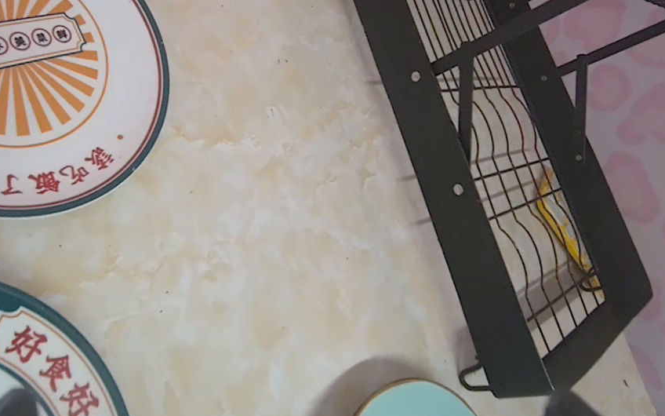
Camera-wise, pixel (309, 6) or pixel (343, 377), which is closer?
pixel (343, 377)
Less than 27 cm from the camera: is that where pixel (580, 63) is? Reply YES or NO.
NO
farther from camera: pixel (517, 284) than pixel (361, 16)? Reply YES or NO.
YES
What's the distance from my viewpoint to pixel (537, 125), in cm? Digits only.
66.4
